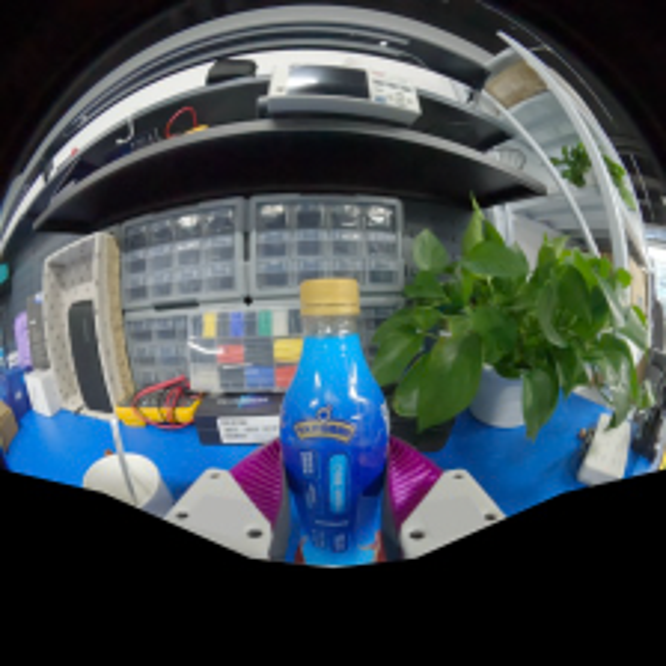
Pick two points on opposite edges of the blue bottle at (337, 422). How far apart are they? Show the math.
True span ≈ 4.5 cm
Edge pixels: (280, 422), (388, 422)
Apparent span = 388 - 280 = 108 px
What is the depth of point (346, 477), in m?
0.097
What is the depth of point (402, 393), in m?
0.250
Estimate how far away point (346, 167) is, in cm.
41.8
